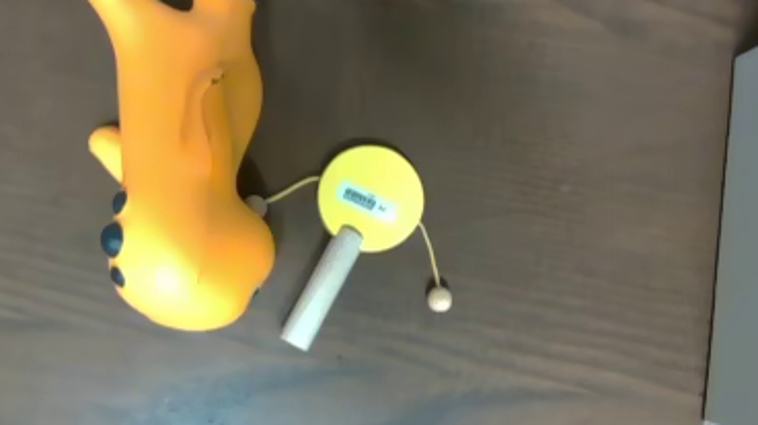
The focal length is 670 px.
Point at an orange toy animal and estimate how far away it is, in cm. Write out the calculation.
Location: (185, 239)
Edge pixels: (163, 4), (196, 329)
Apparent span = √((196 - 163)² + (329 - 4)²) = 327 px
Physical span ≈ 13.0 cm
Depth = focal length × physical span / apparent span = 670 × 13.0 / 327 = 26.6 cm
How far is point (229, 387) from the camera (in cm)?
31.4
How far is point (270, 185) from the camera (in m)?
0.321
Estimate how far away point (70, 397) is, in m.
0.309
